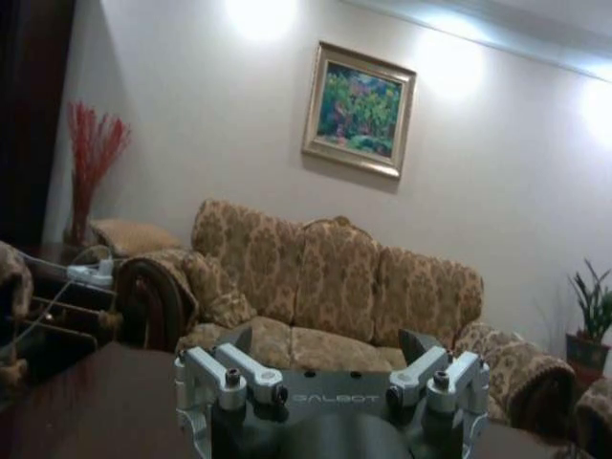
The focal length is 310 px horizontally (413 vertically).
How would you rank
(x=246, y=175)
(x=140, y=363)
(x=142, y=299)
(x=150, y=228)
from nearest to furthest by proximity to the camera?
(x=140, y=363), (x=142, y=299), (x=150, y=228), (x=246, y=175)

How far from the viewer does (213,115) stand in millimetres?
2351

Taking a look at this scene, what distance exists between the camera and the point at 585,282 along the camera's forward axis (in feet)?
8.31

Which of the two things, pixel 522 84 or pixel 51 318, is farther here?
pixel 522 84

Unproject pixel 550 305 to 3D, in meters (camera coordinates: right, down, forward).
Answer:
(1.962, 0.451, 2.512)

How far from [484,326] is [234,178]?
6.252 ft

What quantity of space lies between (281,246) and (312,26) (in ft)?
4.32

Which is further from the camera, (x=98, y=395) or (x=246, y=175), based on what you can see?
(x=246, y=175)

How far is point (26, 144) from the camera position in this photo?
6.681ft

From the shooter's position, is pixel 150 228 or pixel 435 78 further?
pixel 435 78

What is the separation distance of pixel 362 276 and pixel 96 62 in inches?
90.13

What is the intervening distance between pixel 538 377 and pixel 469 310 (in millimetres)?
618

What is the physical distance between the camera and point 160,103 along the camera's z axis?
2.33 m

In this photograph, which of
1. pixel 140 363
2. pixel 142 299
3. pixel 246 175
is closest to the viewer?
pixel 140 363

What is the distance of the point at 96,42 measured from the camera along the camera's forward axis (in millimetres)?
2303

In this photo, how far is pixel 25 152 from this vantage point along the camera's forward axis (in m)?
2.04

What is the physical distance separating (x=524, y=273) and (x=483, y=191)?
0.60m

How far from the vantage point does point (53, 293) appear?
1.47 metres

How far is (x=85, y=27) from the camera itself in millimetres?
2300

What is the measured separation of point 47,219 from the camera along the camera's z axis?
2.28m

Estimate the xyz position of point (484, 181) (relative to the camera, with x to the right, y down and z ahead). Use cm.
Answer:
(139.2, -30.4, 246.8)

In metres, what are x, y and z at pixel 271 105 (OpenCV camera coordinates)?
(-0.299, -0.726, 2.377)

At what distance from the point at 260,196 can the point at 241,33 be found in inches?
37.11
